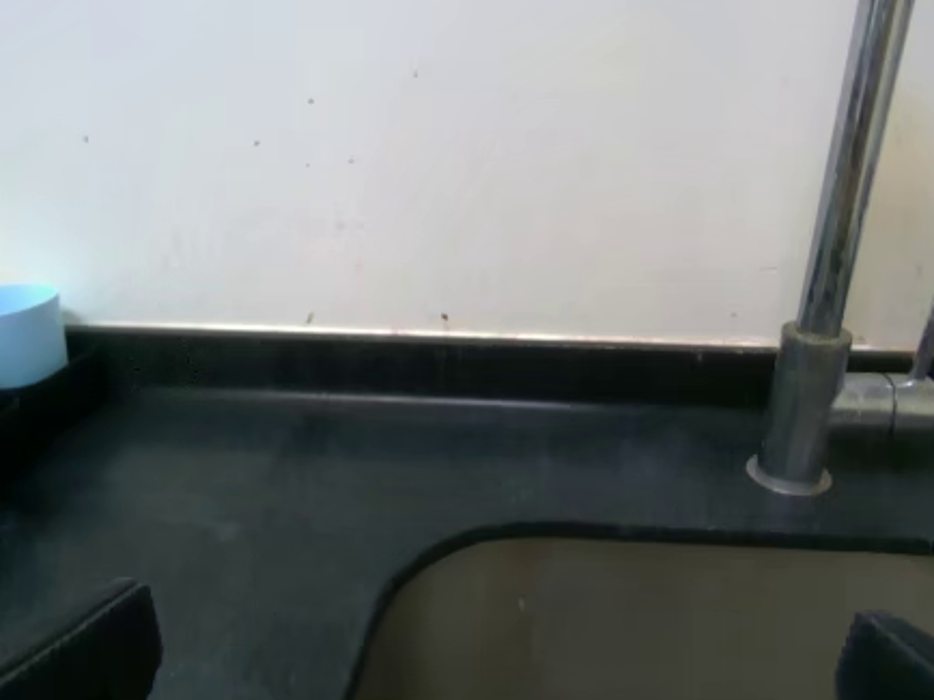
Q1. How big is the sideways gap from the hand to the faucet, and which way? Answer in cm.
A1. Right: 17.7 cm

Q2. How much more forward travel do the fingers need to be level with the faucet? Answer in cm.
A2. 27.5 cm

